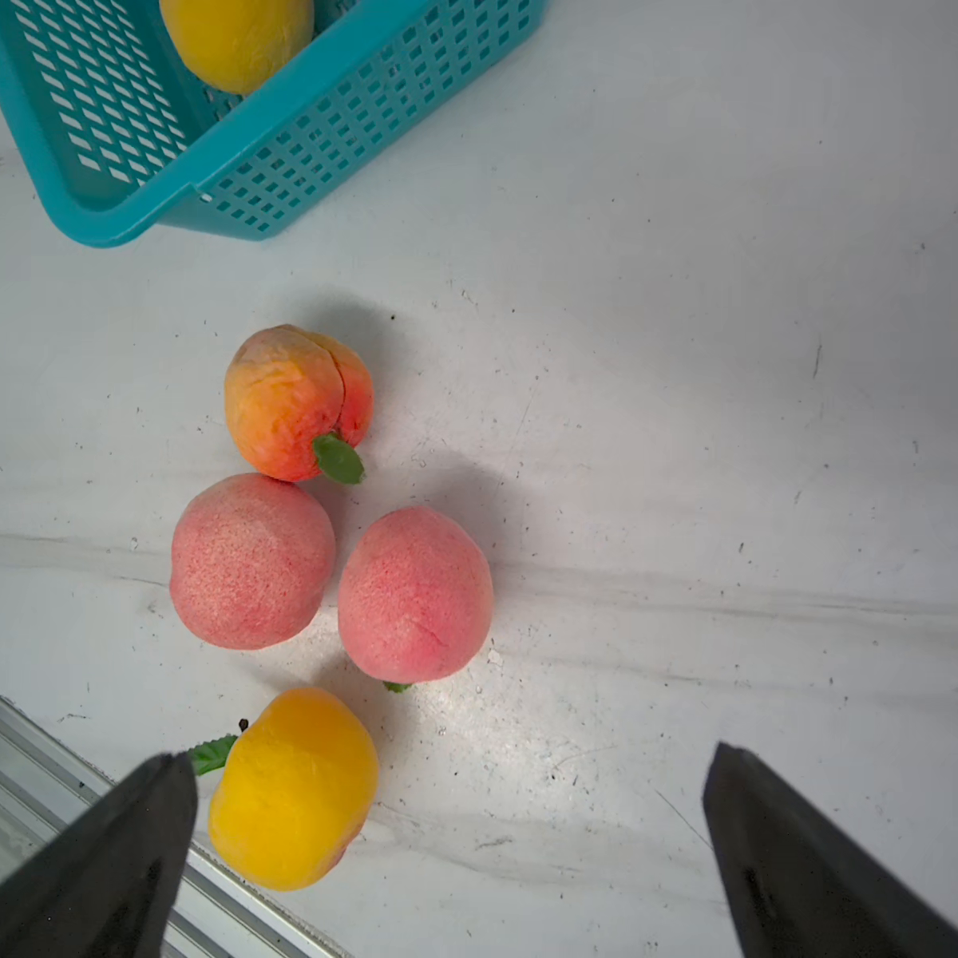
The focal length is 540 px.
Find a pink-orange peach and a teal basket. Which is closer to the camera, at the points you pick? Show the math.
Pink-orange peach: pixel (255, 547), depth ≈ 23.7 cm
Teal basket: pixel (143, 148), depth ≈ 27.0 cm
Depths: 23.7 < 27.0
Closer: pink-orange peach
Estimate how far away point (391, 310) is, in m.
0.292
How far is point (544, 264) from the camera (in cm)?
27.2
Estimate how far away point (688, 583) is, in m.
0.254
